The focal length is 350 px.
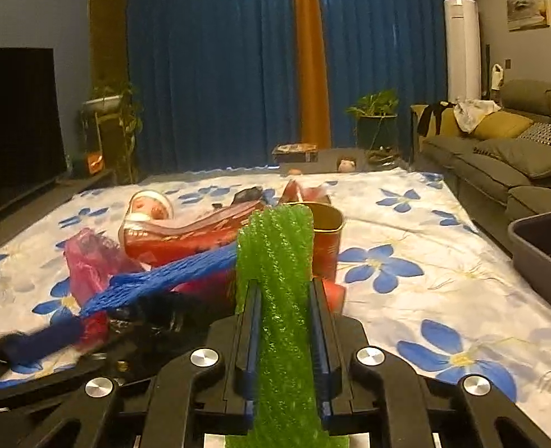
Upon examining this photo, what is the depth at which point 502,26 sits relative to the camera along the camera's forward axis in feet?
7.441

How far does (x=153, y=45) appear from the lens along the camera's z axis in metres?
2.985

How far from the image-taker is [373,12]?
2.775 m

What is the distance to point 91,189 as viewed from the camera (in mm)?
2051

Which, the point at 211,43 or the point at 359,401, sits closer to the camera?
the point at 359,401

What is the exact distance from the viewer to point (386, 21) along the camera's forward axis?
2.795m

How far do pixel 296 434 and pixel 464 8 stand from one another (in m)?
3.542

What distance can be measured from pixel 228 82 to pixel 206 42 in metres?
0.470

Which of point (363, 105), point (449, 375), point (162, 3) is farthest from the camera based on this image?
point (162, 3)

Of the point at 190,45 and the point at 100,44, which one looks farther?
the point at 190,45

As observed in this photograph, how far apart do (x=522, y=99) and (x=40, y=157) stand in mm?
3333

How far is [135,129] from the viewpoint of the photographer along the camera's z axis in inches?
94.87

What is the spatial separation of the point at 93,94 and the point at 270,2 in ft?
6.005

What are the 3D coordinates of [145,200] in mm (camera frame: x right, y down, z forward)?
(-187, -33, 474)

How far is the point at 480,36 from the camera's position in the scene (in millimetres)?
2674

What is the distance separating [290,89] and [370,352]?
3.300 metres

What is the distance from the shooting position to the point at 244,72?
3.073 m

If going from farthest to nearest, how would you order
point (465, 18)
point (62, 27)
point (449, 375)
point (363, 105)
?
point (465, 18) > point (62, 27) > point (363, 105) > point (449, 375)

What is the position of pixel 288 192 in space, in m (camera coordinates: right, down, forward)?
(0.016, -0.039, 0.430)

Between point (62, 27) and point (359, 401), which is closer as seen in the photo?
point (359, 401)

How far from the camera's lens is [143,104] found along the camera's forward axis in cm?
320.7

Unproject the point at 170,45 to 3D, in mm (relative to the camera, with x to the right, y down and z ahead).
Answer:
(-1047, -1737, 2988)

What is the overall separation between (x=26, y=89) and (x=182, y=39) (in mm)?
1899
